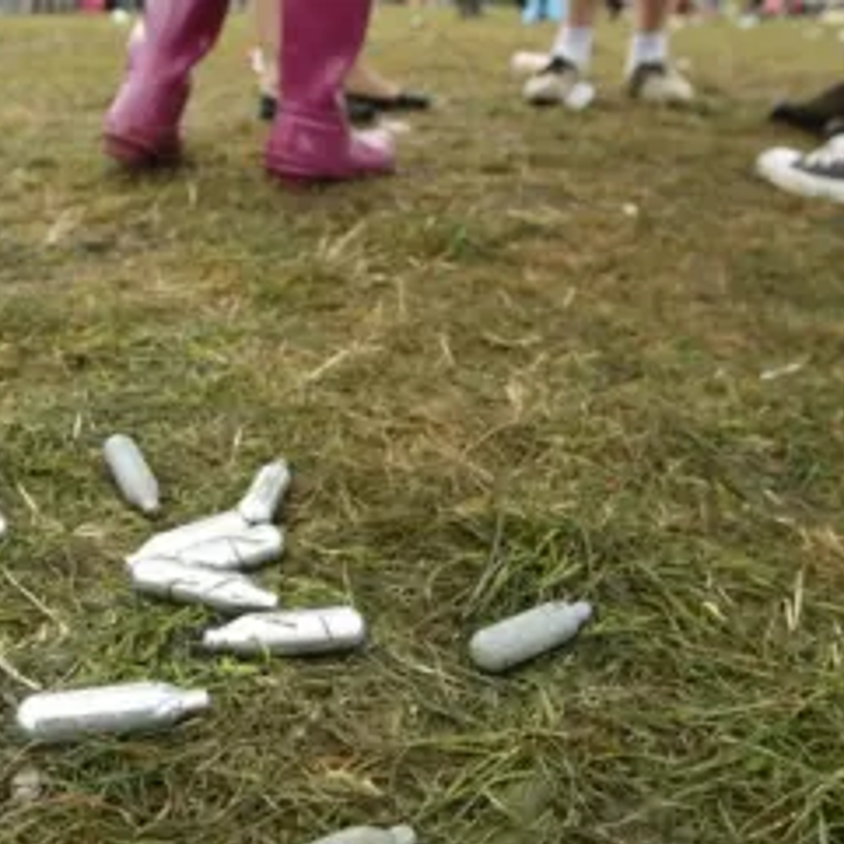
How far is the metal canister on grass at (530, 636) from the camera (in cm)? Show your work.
Edge pixels: (471, 659), (592, 606)
Real size ≈ 5.5 cm
Apparent size = √((592 - 471)² + (659 - 606)²) = 132 px
Focal length ≈ 1070 px
Distance from the camera = focal length · real size / apparent size = 1070 · 5.5 / 132 = 44.6 cm
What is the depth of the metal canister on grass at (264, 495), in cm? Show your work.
Edge pixels: (285, 459), (248, 521)
Real size ≈ 3.6 cm
Apparent size = √((285 - 248)² + (521 - 459)²) = 72 px
Distance from the camera = focal length · real size / apparent size = 1070 · 3.6 / 72 = 53.5 cm
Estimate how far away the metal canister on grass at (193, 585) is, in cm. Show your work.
Edge pixels: (128, 572), (278, 600)
Real size ≈ 6.6 cm
Apparent size = √((278 - 128)² + (600 - 572)²) = 153 px
Distance from the camera = focal length · real size / apparent size = 1070 · 6.6 / 153 = 46.2 cm
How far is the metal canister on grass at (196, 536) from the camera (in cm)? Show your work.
Edge pixels: (129, 556), (242, 516)
Real size ≈ 5.7 cm
Apparent size = √((242 - 129)² + (556 - 516)²) = 120 px
Distance from the camera = focal length · real size / apparent size = 1070 · 5.7 / 120 = 50.8 cm
